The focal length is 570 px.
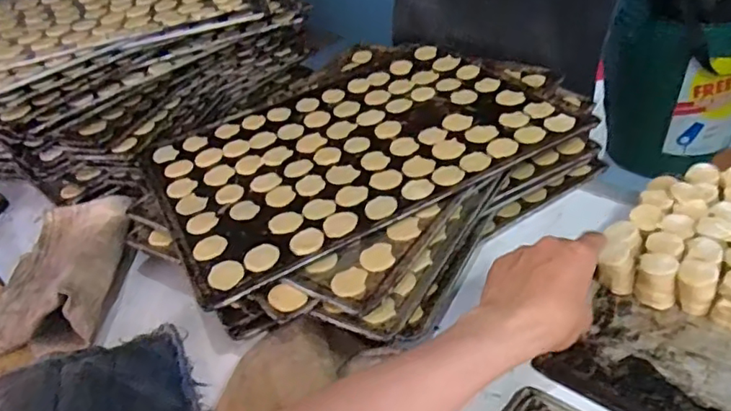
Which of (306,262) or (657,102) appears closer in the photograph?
(306,262)

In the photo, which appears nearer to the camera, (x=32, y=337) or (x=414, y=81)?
(x=32, y=337)

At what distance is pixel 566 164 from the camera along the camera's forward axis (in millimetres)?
637

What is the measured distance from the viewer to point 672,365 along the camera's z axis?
1.576 feet

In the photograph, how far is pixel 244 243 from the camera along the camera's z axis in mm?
544

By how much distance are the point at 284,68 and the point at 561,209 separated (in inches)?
20.55

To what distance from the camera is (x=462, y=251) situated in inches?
22.61

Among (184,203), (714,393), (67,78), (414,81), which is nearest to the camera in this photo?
(714,393)

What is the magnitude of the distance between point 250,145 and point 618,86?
1.53m

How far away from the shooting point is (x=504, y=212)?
0.65 meters

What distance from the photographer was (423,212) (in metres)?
0.55

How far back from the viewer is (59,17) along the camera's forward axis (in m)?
0.83

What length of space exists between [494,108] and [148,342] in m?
0.46

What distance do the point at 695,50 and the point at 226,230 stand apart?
1.61 m

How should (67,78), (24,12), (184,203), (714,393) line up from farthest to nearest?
(24,12), (67,78), (184,203), (714,393)

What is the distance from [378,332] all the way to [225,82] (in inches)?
22.13

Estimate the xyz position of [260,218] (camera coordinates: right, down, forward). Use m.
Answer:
(-0.106, 0.013, 0.575)

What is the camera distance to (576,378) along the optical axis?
1.581ft

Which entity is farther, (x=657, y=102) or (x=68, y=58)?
(x=657, y=102)

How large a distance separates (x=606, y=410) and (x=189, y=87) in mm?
677

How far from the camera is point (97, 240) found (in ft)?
2.15

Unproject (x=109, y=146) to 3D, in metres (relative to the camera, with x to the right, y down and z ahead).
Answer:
(-0.320, -0.073, 0.714)

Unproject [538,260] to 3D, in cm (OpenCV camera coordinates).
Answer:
(13.4, 4.3, 44.0)
